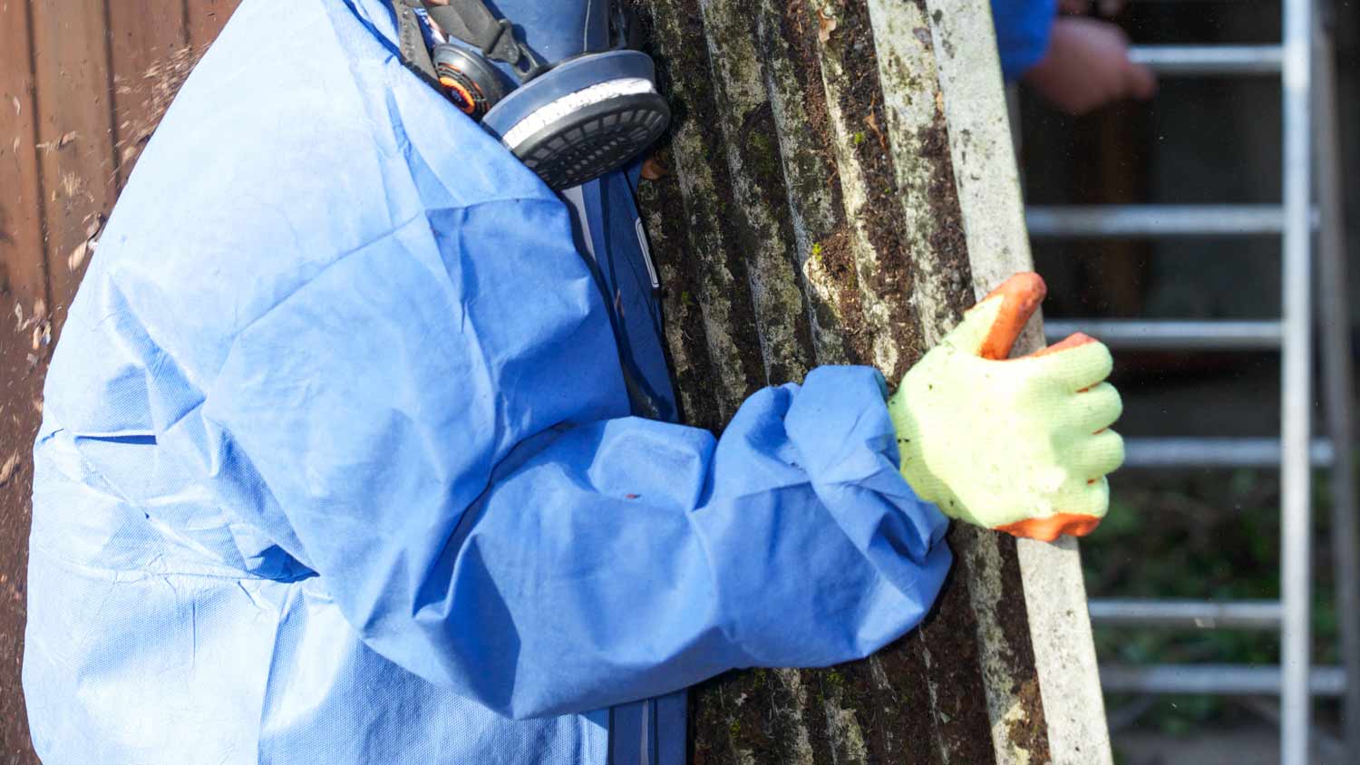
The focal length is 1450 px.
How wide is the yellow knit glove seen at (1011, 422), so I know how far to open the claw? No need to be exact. 120 millimetres
